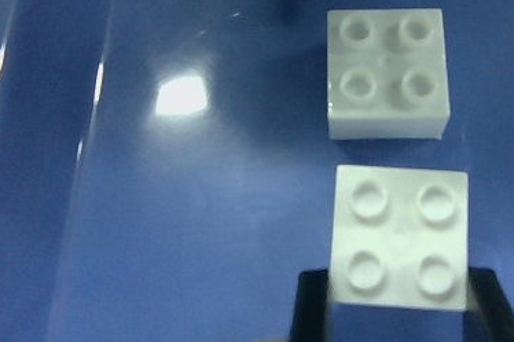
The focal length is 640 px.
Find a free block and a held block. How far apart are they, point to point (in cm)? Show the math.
Free block: at (386, 73), depth ≈ 16.8 cm
Held block: at (400, 238), depth ≈ 14.8 cm
Gap across the image ≈ 3.9 cm
Depth gap = 16.8 − 14.8 = 2.0 cm
Distance = √(gap across the image² + depth gap²) = √(3.9² + 2.0²) = 4.4 cm
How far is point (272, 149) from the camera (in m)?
0.18
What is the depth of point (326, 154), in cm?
18.2
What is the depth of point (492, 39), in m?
0.20
